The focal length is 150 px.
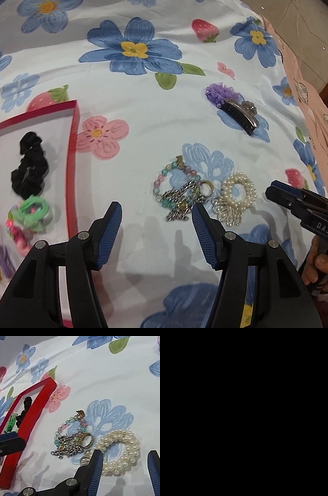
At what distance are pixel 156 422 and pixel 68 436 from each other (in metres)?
0.14

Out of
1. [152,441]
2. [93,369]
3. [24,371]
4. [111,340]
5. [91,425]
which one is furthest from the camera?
[24,371]

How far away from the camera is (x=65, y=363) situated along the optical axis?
1.349 ft

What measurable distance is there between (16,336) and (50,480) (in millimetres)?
639

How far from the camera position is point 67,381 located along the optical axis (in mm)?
353

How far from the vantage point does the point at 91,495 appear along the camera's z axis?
78 mm

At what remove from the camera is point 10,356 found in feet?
2.20

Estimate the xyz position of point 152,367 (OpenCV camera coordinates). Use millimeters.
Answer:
(114, -81, 212)

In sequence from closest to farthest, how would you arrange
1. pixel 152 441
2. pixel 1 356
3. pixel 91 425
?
pixel 152 441
pixel 91 425
pixel 1 356

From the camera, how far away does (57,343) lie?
529mm

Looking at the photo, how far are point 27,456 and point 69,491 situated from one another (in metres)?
0.23

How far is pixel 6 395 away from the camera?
632 mm

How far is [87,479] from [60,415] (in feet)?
0.69

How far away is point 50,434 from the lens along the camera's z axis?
0.900ft

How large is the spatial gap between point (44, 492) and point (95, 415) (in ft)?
0.53

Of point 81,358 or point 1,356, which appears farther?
point 1,356

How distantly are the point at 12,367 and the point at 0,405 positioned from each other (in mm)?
210

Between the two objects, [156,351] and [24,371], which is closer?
[156,351]

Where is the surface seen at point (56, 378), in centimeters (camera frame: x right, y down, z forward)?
(-6.9, -10.0, 40.2)

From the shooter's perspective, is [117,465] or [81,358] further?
[81,358]

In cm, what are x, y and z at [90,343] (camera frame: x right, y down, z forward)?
(2.0, -20.8, 39.8)

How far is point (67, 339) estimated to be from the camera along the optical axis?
0.50m

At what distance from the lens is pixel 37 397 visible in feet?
1.12
